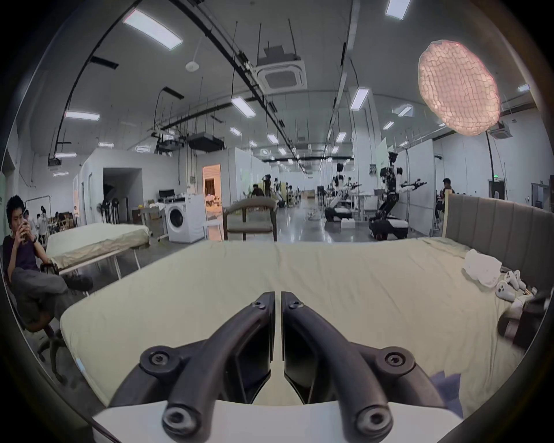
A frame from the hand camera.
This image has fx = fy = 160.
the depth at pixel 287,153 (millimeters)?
Estimated at 7800 millimeters.

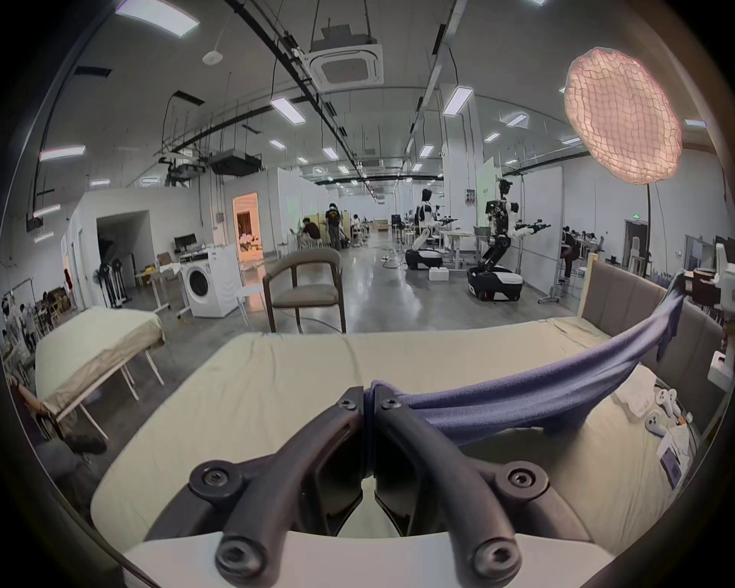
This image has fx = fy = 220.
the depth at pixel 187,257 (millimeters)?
Estimated at 2040 millimeters.

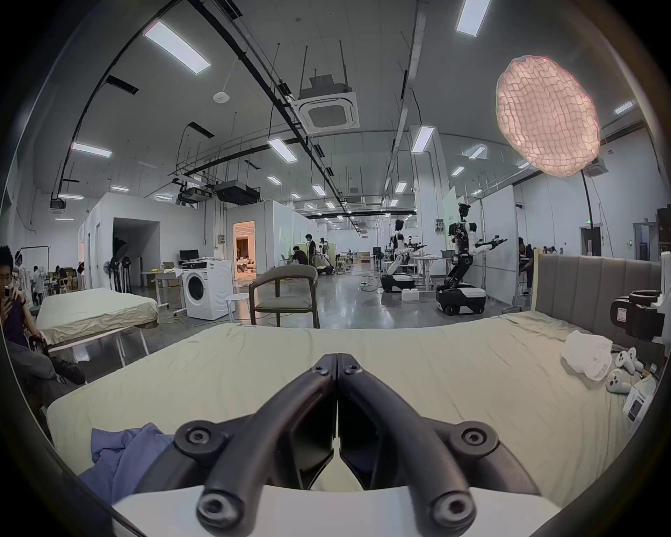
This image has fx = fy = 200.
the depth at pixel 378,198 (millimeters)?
Estimated at 7902 millimeters.

